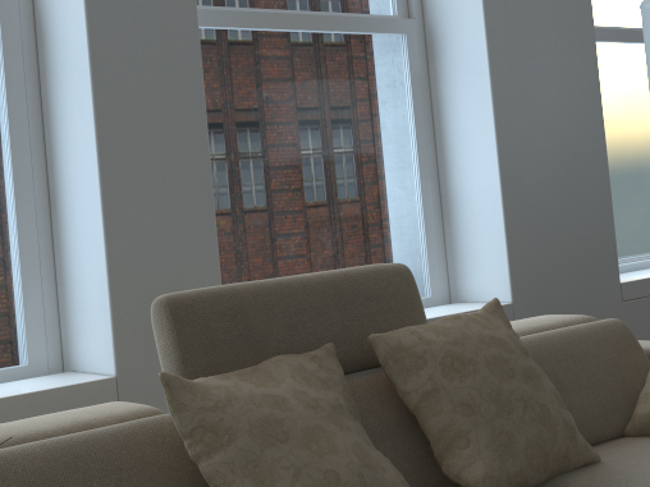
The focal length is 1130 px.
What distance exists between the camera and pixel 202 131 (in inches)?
139

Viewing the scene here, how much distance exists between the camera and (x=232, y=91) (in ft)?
13.2

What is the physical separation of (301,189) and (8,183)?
1155 mm

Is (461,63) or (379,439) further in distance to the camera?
(461,63)

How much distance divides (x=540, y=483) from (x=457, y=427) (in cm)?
30

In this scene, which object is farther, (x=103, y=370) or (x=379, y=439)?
(x=103, y=370)

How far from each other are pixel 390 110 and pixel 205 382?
7.46ft

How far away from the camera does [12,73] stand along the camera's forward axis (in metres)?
3.47

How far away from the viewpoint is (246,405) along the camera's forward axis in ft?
7.94

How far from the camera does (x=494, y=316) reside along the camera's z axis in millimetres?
3068

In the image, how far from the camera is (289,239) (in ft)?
13.7

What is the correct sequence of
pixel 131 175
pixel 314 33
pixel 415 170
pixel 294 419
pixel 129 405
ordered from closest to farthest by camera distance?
1. pixel 294 419
2. pixel 129 405
3. pixel 131 175
4. pixel 314 33
5. pixel 415 170

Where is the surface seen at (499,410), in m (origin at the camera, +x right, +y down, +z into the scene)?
(0.42, 0.40, 2.78)

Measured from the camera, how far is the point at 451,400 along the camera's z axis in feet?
9.03

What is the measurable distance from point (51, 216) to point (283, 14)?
121 cm

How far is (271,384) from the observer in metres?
2.54

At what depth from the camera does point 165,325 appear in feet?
8.50

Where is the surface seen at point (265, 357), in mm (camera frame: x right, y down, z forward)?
(-141, 267, 2692)

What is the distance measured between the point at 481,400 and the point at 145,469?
854mm

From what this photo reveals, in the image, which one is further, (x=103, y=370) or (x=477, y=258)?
(x=477, y=258)

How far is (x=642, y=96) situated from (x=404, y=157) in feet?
5.54

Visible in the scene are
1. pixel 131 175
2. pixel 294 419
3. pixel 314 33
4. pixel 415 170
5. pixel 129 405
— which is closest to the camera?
pixel 294 419

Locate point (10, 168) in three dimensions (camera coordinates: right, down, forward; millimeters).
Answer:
(-968, -232, 3467)
